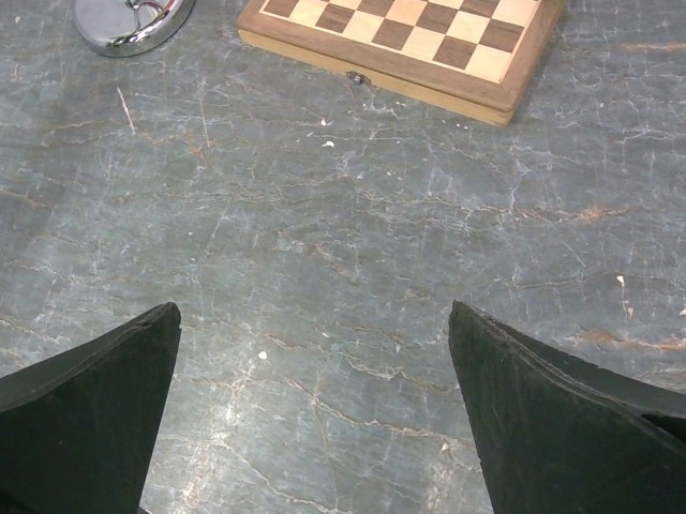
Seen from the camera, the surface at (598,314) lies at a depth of 36.1 centimetres.
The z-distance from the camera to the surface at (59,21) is 53.9 centimetres.
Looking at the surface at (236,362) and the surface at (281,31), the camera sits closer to the surface at (236,362).
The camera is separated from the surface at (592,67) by 42.6 centimetres.
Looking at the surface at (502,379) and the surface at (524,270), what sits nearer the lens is the surface at (502,379).
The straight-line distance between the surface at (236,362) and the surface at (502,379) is 30.9 centimetres.
